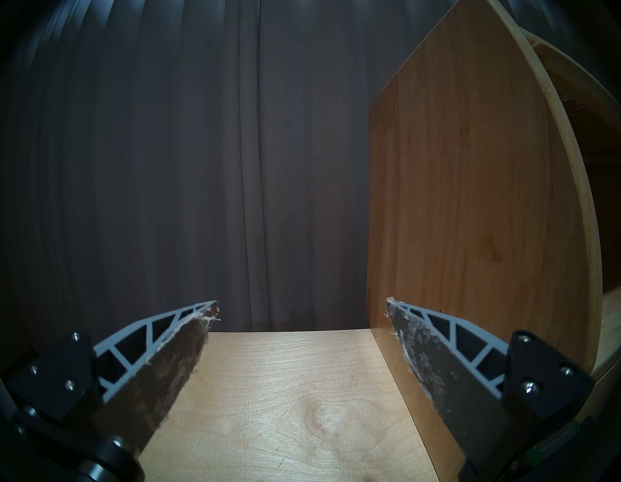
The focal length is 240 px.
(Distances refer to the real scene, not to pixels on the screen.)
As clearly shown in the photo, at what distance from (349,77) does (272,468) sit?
1.10 metres

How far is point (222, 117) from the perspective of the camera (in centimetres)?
85.1

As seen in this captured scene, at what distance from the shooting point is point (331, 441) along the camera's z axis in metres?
0.22

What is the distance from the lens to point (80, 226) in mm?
912

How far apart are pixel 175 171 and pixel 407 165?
2.987 feet

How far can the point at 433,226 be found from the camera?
0.20 meters

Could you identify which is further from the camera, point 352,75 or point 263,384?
point 352,75

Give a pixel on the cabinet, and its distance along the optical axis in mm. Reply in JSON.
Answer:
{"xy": [469, 201], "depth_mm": 153}

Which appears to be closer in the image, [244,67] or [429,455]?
[429,455]

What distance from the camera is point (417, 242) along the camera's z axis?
0.23 m

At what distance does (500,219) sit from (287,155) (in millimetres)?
843

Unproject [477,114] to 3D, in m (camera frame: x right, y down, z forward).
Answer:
(0.112, -0.082, 0.135)

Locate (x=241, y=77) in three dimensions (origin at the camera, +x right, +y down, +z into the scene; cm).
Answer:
(-24.5, -61.2, 82.6)

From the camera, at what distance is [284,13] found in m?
0.80

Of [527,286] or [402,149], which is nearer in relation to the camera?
[527,286]

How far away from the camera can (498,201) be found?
0.412ft

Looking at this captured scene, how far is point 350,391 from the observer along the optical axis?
0.930 ft

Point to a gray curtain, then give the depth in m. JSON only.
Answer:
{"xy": [169, 151], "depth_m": 0.869}

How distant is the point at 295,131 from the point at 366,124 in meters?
0.28
